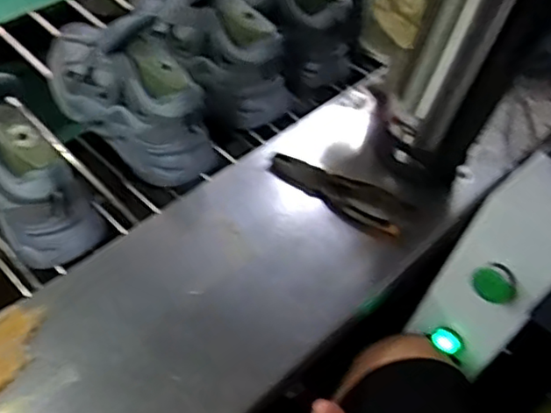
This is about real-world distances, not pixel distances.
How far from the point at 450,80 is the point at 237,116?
0.283m

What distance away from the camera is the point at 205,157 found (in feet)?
2.515

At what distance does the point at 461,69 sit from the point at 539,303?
25.8 cm

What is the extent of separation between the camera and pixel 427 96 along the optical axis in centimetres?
75.6

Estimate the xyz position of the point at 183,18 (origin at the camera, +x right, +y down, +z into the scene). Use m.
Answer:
(-0.129, -0.259, 0.858)

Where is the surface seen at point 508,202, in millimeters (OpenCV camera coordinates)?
(220, -4, 638)

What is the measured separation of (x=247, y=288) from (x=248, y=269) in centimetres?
2.5

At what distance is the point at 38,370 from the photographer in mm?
574

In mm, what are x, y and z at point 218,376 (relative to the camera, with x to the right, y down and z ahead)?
(-59, 167, 616)

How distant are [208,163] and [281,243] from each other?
0.133 metres

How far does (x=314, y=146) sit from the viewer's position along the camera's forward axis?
0.912 metres

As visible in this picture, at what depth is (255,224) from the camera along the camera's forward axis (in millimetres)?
755

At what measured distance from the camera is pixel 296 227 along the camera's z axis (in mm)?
754

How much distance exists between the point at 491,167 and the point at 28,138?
60.6 cm

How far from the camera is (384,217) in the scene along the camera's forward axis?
76.3 centimetres

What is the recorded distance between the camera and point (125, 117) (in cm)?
76.9

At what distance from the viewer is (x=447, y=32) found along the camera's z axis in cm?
68.8

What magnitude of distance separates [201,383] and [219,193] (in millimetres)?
243
